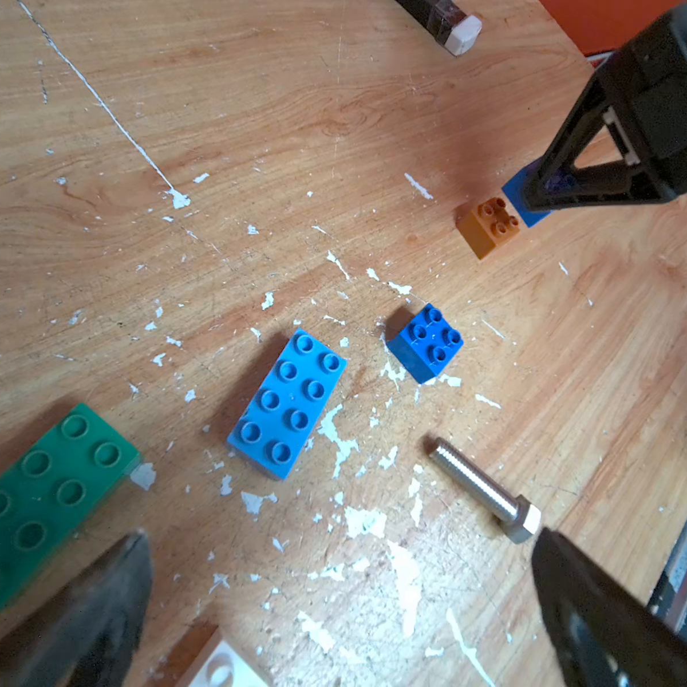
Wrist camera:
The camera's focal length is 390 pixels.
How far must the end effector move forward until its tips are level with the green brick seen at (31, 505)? 4 centimeters
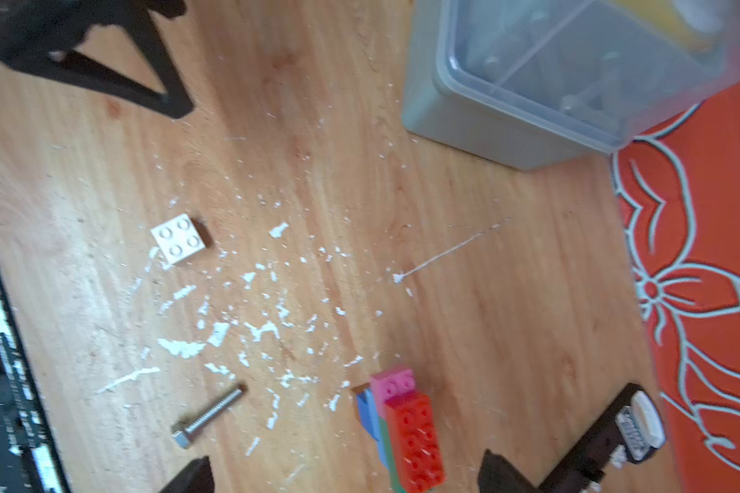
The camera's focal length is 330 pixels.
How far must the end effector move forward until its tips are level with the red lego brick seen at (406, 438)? 11 centimeters
